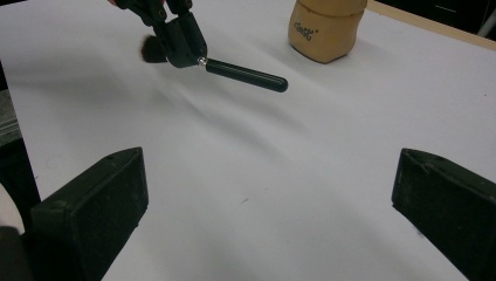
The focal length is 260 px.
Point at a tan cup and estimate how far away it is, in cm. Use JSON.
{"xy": [324, 27], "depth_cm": 28.0}
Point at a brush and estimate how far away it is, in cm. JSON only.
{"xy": [246, 74], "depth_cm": 21.0}
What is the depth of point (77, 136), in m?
0.233
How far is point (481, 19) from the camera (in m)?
1.339
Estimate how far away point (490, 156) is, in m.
0.217
